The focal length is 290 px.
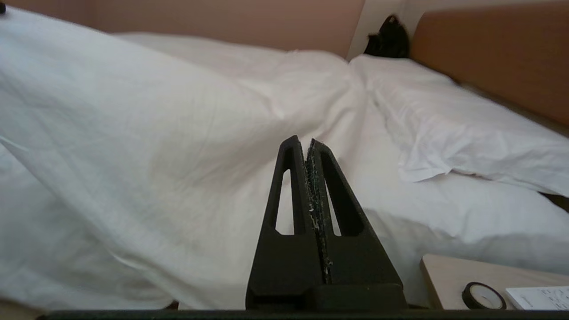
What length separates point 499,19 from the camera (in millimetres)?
1103

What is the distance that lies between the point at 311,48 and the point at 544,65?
208.6 centimetres

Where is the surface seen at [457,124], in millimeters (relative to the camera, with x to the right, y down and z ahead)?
(412, -84, 686)

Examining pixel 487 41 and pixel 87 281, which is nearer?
pixel 87 281

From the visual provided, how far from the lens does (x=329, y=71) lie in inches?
50.85

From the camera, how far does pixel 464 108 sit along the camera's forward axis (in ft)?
2.885

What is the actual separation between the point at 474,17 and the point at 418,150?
1.014 metres

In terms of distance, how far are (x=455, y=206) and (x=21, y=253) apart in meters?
0.942

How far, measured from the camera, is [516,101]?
3.121ft

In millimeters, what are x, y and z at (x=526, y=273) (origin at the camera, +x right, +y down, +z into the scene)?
(452, 214, 534)

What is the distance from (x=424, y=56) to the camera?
5.866ft

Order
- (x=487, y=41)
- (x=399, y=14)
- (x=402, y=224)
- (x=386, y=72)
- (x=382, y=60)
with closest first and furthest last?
(x=402, y=224), (x=487, y=41), (x=386, y=72), (x=382, y=60), (x=399, y=14)

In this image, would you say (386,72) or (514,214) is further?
(386,72)

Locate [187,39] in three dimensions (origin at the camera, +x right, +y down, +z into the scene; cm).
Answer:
(-65.5, -80.0, 190.2)

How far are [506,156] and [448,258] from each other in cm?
29.9

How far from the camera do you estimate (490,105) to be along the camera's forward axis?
968mm

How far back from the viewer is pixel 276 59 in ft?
5.485

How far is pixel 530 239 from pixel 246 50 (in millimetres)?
1662

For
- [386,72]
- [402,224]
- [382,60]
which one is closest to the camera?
[402,224]

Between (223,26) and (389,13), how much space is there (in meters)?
1.490

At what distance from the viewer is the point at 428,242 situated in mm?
579

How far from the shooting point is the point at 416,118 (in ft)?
2.575

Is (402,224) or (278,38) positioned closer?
(402,224)
